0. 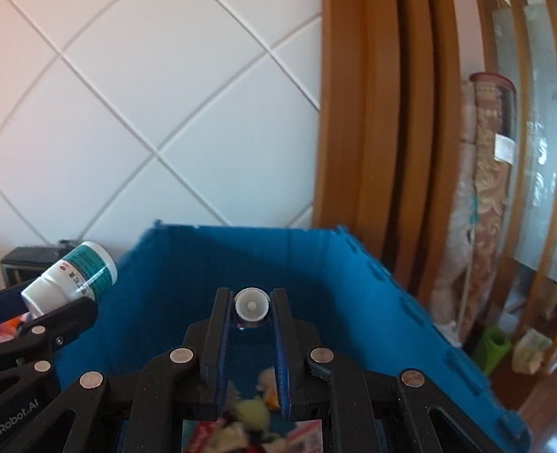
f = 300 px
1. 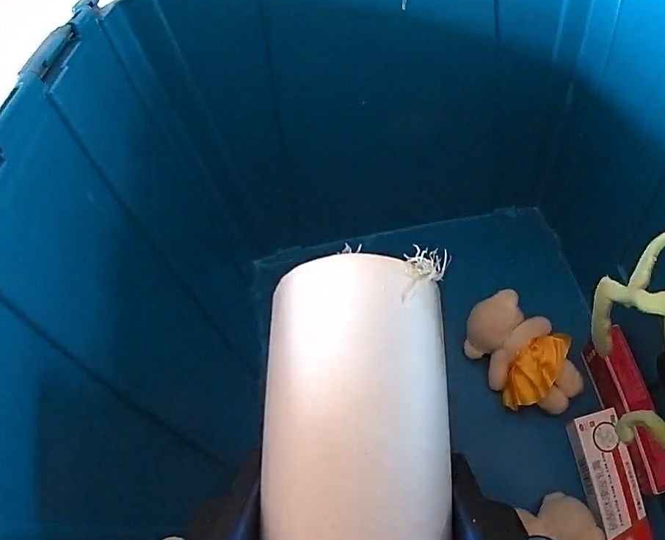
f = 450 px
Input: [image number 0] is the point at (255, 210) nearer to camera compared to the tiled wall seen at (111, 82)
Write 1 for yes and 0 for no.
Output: 0
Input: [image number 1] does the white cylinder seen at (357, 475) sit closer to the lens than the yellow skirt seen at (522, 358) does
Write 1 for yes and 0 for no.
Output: 1
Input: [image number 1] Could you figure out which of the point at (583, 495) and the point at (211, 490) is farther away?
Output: The point at (583, 495).
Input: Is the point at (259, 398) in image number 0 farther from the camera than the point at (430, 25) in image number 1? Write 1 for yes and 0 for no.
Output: 1
